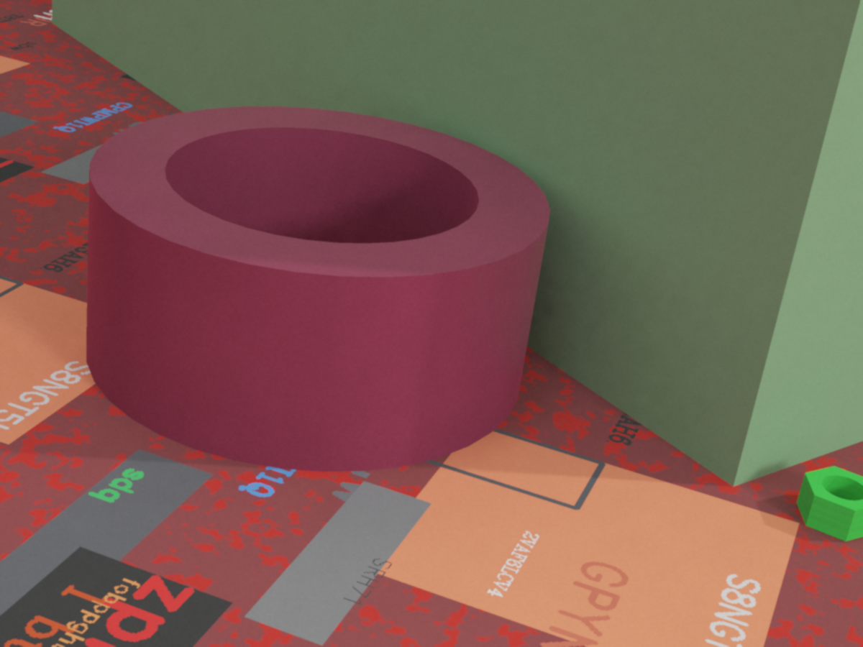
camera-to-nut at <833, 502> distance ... 0.309 meters
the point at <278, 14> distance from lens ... 0.452 meters
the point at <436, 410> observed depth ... 0.314 meters
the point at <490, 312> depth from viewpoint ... 0.312 meters
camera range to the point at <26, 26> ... 0.592 meters
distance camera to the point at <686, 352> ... 0.331 meters
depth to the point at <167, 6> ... 0.513 meters
